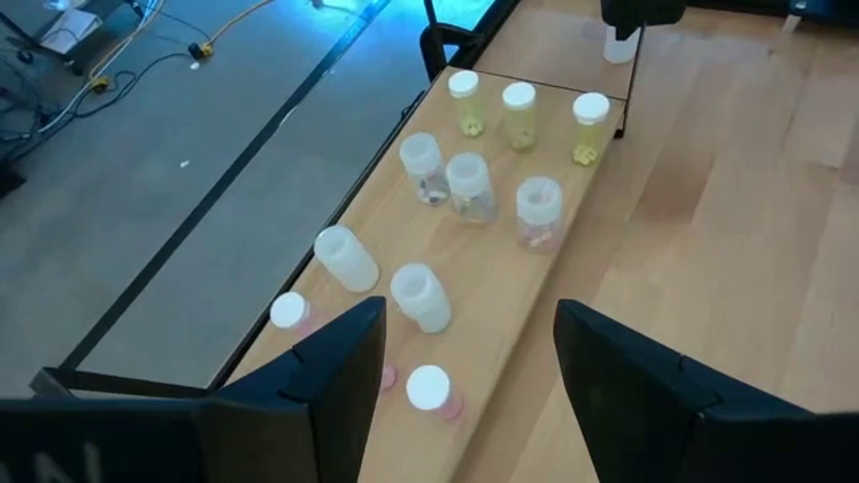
Tell me the sideways distance I'd have to cover to line up with the cap located at (427,387). Tell me briefly.
Maybe 1.4cm to the left.
Suppose you drive the end effector forward by 9cm. Would you still come up short of the white bottle located at (341,254)? Return a boolean.
True
Distance the end effector must still advance to draw even with the cap located at (427,387)? Tell me briefly.
About 12.0cm, forward only.
